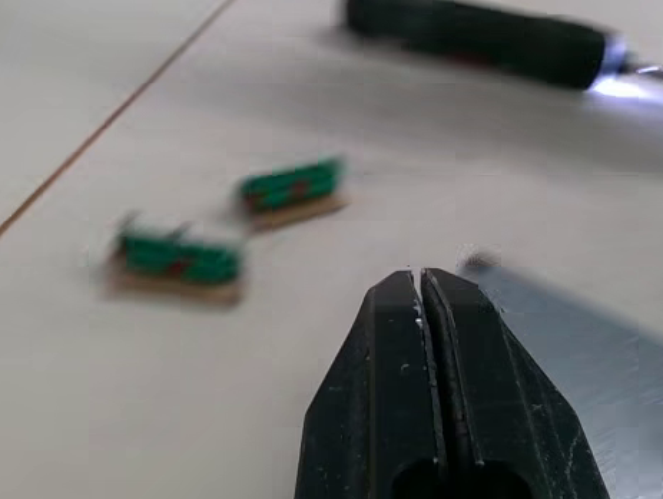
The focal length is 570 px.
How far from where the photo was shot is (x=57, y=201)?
25.4 centimetres

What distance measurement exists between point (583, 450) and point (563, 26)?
33.6 centimetres

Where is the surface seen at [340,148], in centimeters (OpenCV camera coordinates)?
(0.5, -5.2, 29.2)

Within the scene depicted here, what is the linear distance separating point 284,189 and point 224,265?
0.158 feet

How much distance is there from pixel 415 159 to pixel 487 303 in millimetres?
222

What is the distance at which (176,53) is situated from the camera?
1.125ft

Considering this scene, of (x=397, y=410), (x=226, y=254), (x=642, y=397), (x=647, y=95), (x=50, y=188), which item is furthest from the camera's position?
(x=647, y=95)

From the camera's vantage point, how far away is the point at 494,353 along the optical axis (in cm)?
6.8

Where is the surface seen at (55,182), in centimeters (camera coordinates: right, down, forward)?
(-12.5, -3.0, 26.1)

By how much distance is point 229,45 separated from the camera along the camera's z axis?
1.161 ft

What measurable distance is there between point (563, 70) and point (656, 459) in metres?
0.275

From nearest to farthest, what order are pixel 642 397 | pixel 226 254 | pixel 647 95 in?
pixel 642 397
pixel 226 254
pixel 647 95

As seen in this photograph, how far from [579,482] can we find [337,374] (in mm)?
30

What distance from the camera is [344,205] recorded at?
26.2cm

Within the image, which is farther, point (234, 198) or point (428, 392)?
point (234, 198)

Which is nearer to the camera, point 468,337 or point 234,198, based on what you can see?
point 468,337

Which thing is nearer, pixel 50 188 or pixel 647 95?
pixel 50 188

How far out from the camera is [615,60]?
1.136ft

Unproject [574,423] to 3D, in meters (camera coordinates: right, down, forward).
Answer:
(0.028, 0.020, 0.062)

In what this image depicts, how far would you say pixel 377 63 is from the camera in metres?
0.354

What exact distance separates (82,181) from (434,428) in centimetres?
24.3

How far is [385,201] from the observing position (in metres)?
0.268

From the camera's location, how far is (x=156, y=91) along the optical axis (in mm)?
314
